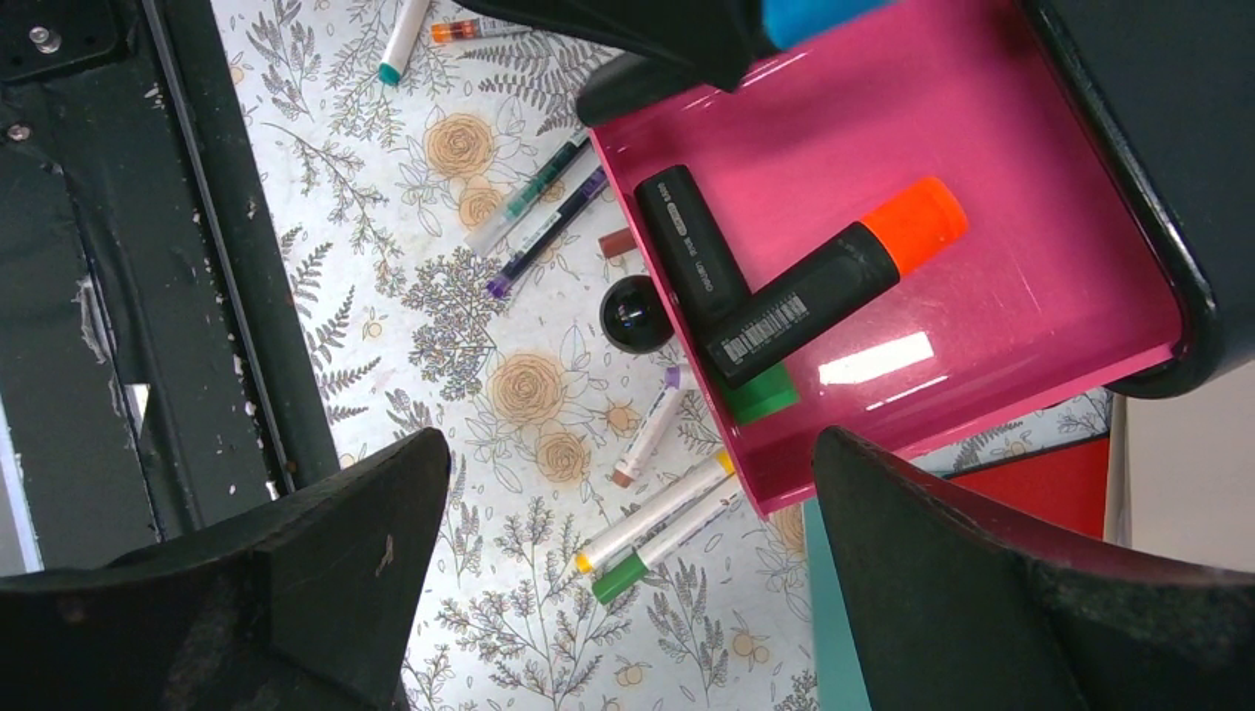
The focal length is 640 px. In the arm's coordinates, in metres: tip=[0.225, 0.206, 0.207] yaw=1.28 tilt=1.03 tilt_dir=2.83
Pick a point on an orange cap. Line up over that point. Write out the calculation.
Orange cap: at (916, 222)
Spot straight below the gripper: (621, 454)
Error right in the image ≈ 0.105 m
Error up in the image ≈ 0.079 m
Image right, in the arm's axes = (cos(yaw), sin(yaw)) = (cos(1.28), sin(1.28)) = (0.287, 0.958)
Image up, in the arm's axes = (-sin(yaw), cos(yaw)) = (-0.958, 0.287)
Move = error right × image right + error up × image up = 0.105 × (0.287, 0.958) + 0.079 × (-0.958, 0.287) = (-0.046, 0.123) m
New position = tip + move = (0.225, 0.206) + (-0.046, 0.123) = (0.179, 0.329) m
Length of the move = √((-0.046)² + 0.123²) = 0.131 m
Lined up before the move (within 0.02 m)? 0.131 ≥ 0.02, so no
